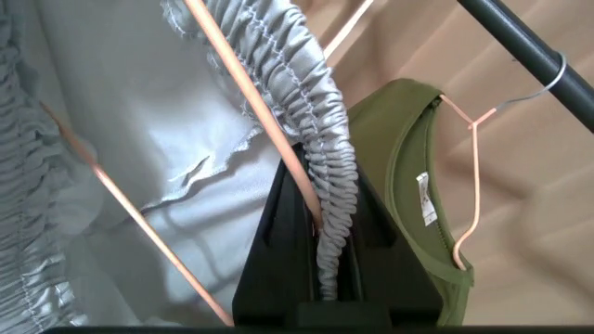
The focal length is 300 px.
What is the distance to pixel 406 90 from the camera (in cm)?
43.4

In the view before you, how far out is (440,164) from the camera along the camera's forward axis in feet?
1.575

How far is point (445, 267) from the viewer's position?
0.835 ft

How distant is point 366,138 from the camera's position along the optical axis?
47.3 centimetres

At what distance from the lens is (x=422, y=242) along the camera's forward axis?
29.4 centimetres
